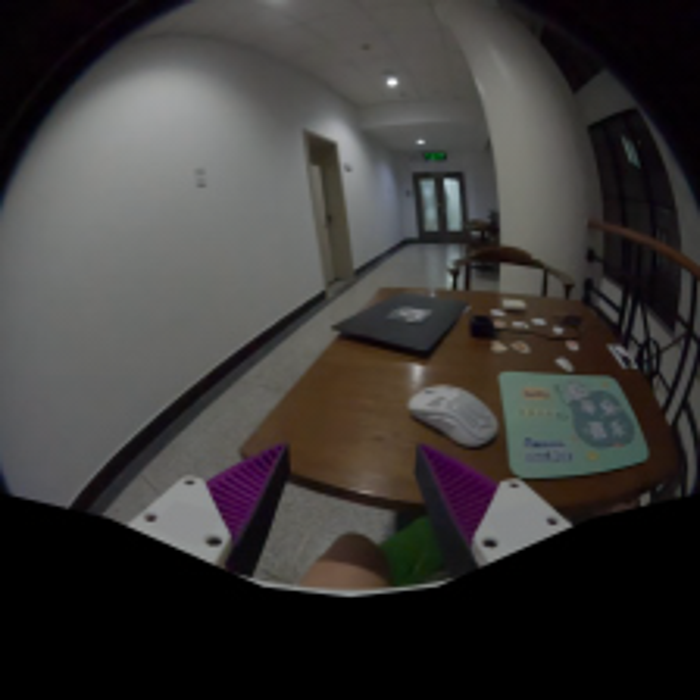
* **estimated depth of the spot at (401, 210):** 6.66 m
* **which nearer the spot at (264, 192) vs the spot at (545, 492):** the spot at (545, 492)
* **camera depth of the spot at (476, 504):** 0.09 m
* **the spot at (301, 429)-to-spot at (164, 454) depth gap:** 0.84 m
